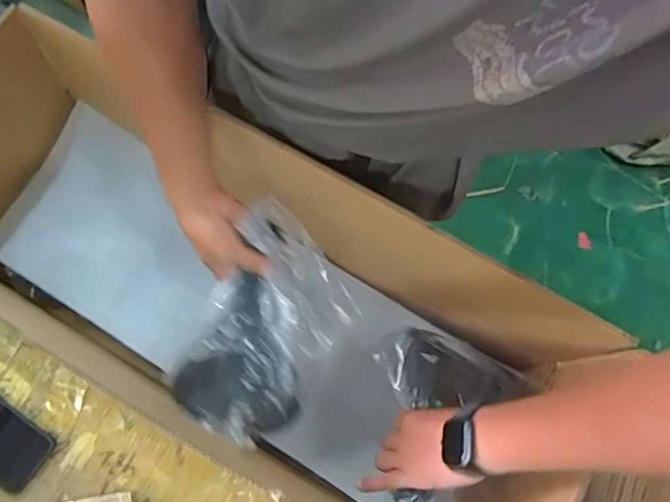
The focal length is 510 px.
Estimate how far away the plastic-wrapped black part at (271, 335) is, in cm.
60.5
